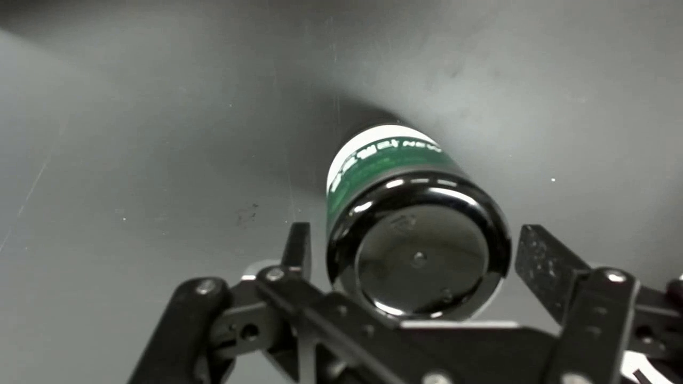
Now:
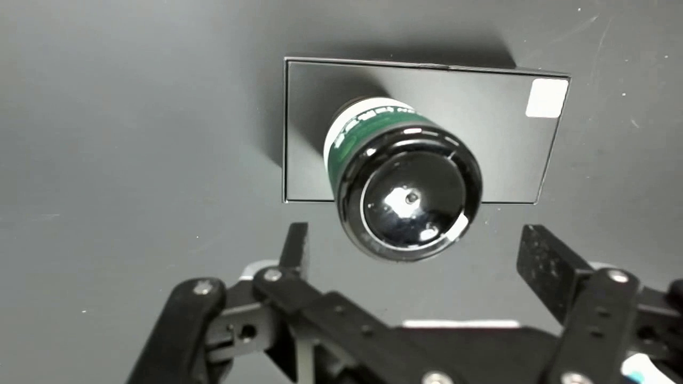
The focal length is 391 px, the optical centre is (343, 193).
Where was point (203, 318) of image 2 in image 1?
on the gripper
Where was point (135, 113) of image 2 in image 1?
out of view
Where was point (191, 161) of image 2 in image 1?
out of view
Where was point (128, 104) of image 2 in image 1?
out of view
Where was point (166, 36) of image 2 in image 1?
out of view
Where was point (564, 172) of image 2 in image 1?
out of view
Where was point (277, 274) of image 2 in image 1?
on the gripper
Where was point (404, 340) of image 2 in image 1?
on the gripper
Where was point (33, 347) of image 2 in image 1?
out of view
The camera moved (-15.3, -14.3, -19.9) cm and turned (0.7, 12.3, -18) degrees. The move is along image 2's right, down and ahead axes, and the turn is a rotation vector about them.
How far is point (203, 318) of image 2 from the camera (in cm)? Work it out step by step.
Match in image 1: it moves with the camera, so can't triangulate
Depth by eye ≈ 9.5 cm
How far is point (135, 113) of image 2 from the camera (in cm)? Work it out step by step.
Match in image 1: out of view, so can't triangulate
Depth by eye ≈ 32.4 cm
